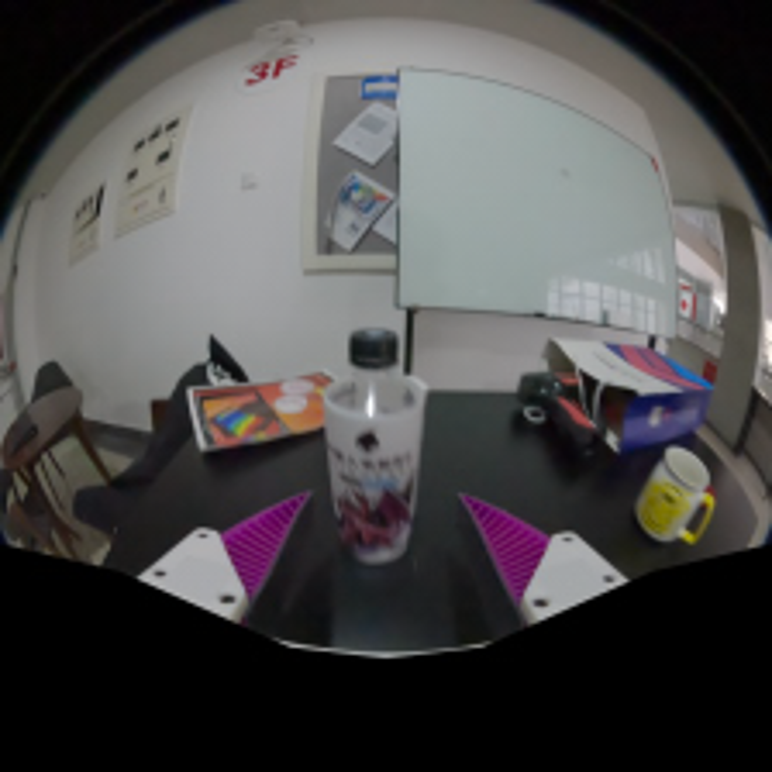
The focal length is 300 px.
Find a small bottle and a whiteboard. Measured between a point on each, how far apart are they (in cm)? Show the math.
Small bottle: at (373, 418), depth ≈ 17.1 cm
Whiteboard: at (511, 198), depth ≈ 69.3 cm
Difference in the image plane ≈ 67.1 cm
Depth difference = 69.3 - 17.1 = 52.2 cm
Straight-line distance = sqrt(difference in the image plane^2 + depth difference^2) = sqrt(67.1^2 + 52.2^2) = 85.0 cm
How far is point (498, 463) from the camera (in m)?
0.361
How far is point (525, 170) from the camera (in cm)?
66.0
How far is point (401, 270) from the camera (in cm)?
76.3
